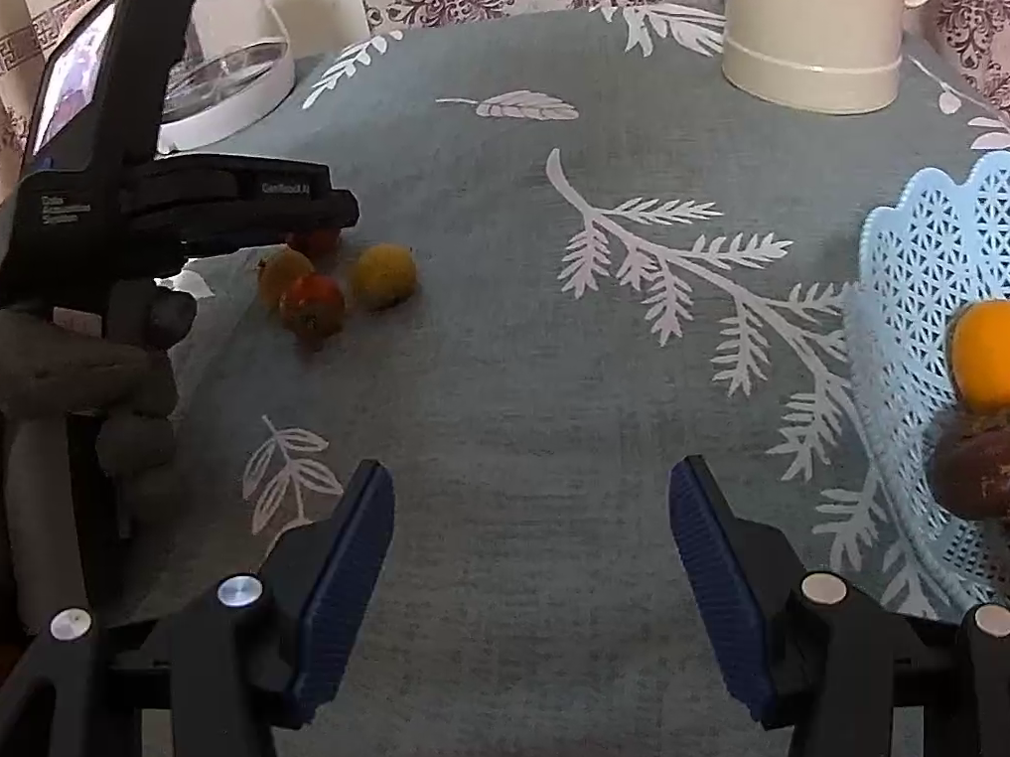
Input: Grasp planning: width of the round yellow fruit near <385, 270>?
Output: 2.8 centimetres.
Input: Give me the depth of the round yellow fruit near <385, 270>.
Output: 24.4 centimetres.
